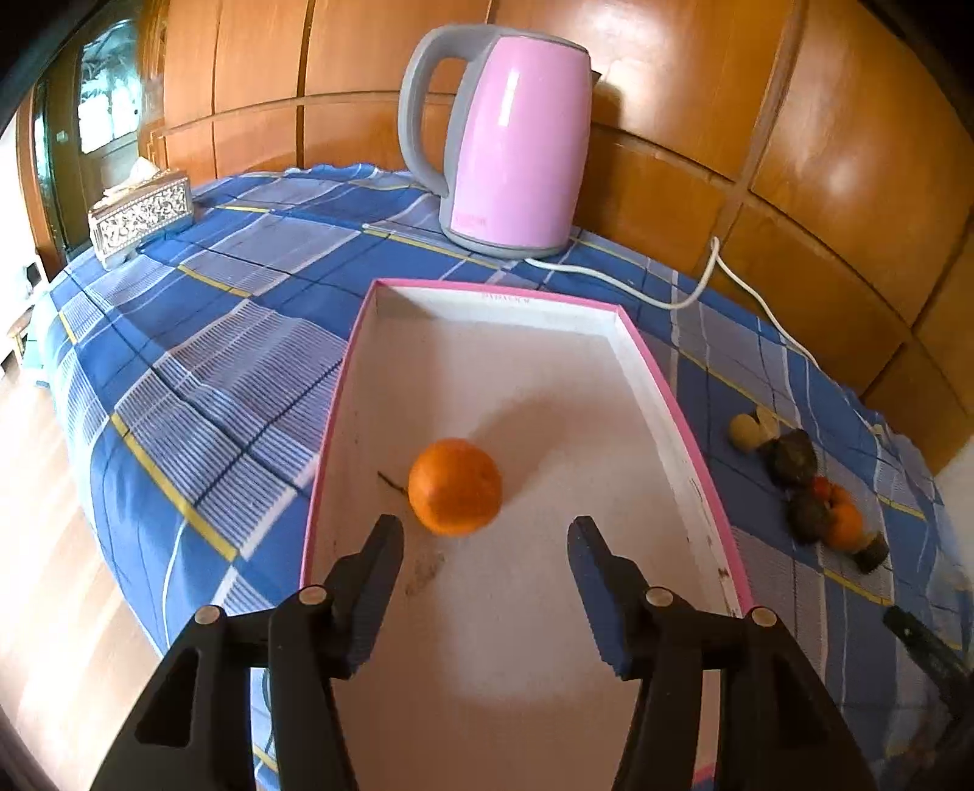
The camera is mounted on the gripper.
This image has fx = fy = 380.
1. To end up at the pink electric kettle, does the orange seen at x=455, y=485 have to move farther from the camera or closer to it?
farther
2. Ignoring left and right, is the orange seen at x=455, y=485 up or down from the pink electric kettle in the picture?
down
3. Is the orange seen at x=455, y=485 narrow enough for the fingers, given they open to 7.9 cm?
Yes
